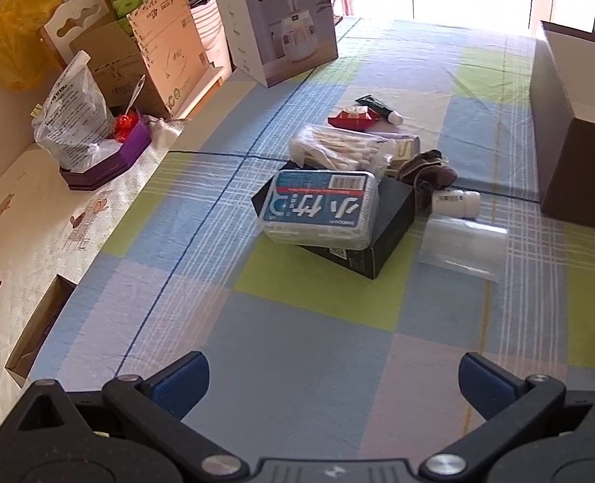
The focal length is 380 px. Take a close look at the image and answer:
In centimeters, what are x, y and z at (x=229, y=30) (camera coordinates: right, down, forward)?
(-11.4, -33.6, 53.9)

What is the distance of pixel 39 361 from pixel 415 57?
65.9 centimetres

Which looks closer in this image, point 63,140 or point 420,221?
point 420,221

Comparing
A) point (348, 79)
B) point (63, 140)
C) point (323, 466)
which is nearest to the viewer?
point (323, 466)

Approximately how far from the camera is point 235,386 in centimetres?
28.4

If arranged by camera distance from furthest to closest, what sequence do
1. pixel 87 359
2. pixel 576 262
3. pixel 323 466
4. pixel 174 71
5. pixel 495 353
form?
pixel 174 71
pixel 87 359
pixel 576 262
pixel 495 353
pixel 323 466

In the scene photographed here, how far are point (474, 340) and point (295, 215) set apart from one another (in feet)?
0.555

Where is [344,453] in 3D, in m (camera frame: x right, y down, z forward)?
(0.030, 0.148, 0.237)

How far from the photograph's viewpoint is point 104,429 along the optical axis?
86mm

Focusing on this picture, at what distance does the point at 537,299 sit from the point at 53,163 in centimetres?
144.6

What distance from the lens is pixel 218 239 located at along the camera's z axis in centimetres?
38.5

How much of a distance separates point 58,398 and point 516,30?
6.320 feet

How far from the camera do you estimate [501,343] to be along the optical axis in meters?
0.260

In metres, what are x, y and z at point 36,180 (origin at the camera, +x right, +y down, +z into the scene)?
(-0.945, -0.231, 1.137)

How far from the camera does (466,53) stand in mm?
533

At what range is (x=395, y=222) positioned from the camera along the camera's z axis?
31.0 centimetres

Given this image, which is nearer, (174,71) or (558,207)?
(558,207)

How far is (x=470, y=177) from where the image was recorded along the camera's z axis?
369 millimetres

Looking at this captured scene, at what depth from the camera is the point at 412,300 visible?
11.85 inches

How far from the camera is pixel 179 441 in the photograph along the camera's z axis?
6.7 cm

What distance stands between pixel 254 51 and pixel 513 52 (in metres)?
0.430

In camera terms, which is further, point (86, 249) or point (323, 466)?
point (86, 249)

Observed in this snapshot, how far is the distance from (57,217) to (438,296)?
1.059 m
